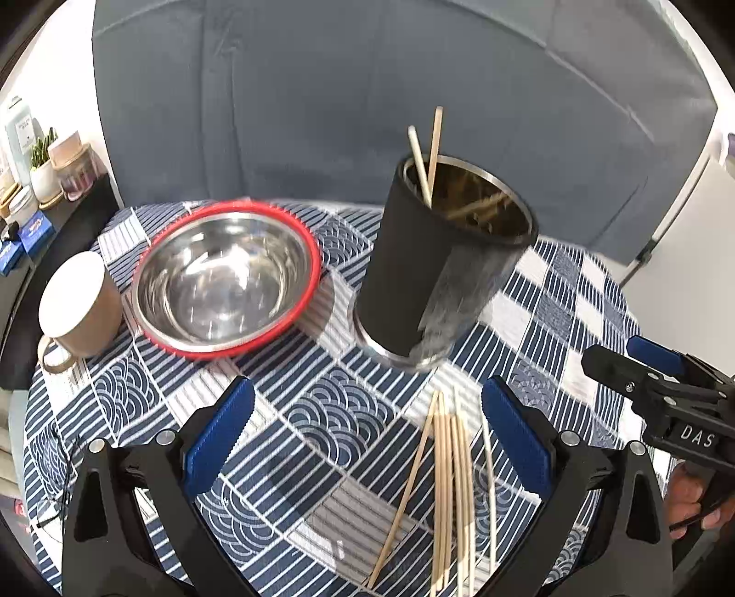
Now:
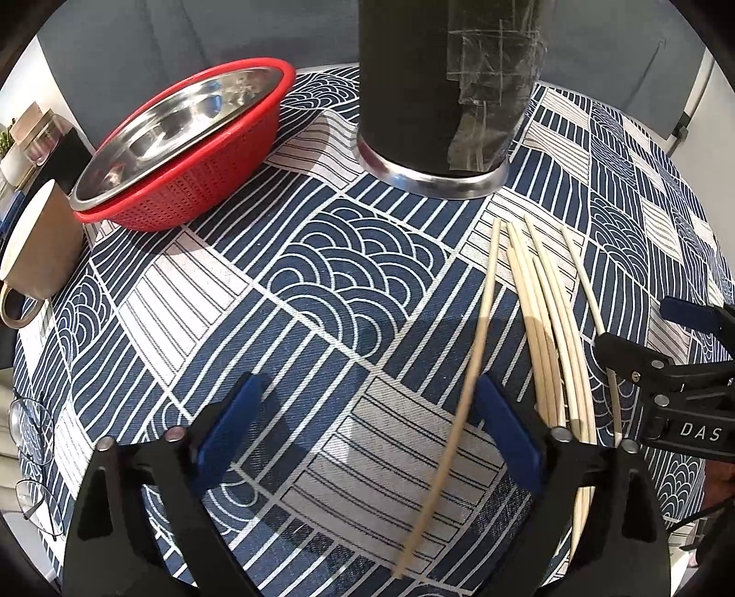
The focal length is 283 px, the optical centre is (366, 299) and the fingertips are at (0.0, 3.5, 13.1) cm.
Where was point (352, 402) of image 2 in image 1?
[332, 489]
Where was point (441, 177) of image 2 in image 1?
[404, 357]
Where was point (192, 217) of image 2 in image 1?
[233, 353]
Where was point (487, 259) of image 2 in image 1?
[420, 417]
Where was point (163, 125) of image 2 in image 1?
[206, 241]
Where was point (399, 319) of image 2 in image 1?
[362, 450]
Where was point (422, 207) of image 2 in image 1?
[387, 377]
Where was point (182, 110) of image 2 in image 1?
[223, 234]
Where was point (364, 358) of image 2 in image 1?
[341, 467]
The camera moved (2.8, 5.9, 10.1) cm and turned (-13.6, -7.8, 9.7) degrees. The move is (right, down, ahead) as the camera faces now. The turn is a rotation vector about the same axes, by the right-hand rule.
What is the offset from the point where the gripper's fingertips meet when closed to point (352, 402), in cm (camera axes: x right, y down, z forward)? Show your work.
Match in image 1: (332, 489)
Lens distortion: large, but it has little effect on this depth
With the camera's turn undone = (332, 489) rotated by (13.6, 7.8, -9.7) degrees = (396, 403)
Disparity in x = 396 - 352 = 44 px
Pixels from centre = 396 - 366 = 30 px
Depth = (focal length * move right - pixels from centre * move ahead) / disparity = (283 * 2.8 - 30 * 10.1) / 44 = (792.4 - 303) / 44 = 489.4 / 44 = 11.1 cm
Right of the camera ~ -0.6 cm
Down from the camera ~ 4.2 cm
From the fingertips = (right, down, depth) - fingertips = (-0.6, 4.2, 11.1) - (0.0, 3.5, 13.1) = (-0.6, 0.7, -2.0) cm
Between the fingers? yes
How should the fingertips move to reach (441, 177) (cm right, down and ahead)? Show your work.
Match in image 1: (404, 357)
Lens distortion: too large to triangulate
Depth ~ 15.3 cm
Right of the camera ~ 4.5 cm
Down from the camera ~ -7.3 cm
From the fingertips = (right, down, depth) - fingertips = (4.5, -7.3, 15.3) - (0.0, 3.5, 13.1) = (4.5, -10.8, 2.2) cm
Between the fingers? no
